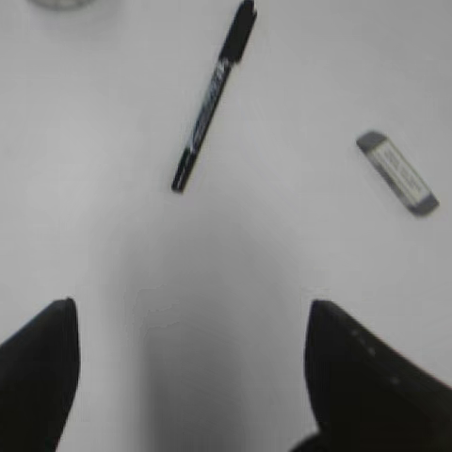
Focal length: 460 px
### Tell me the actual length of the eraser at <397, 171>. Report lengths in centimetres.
Roughly 6 cm.

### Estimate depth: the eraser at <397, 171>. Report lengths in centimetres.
Roughly 30 cm.

